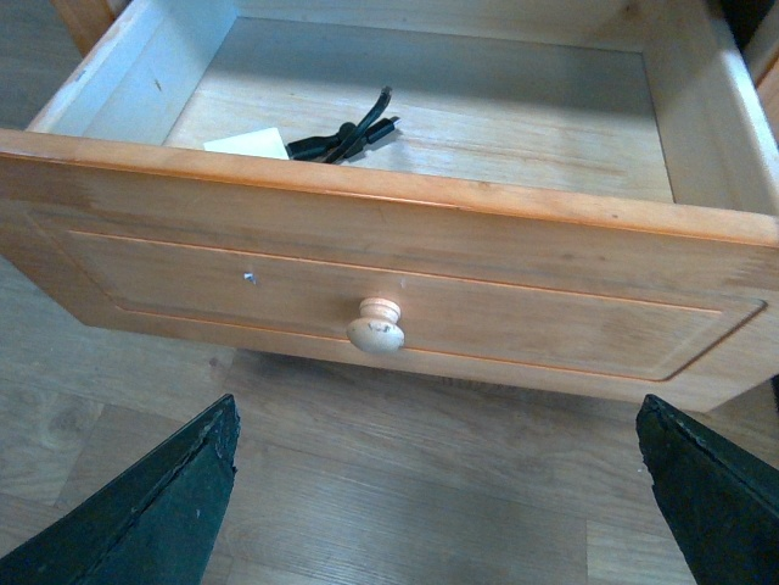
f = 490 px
> I need to center on the round pale wooden knob located at (374,334). Shift left or right?
Left.
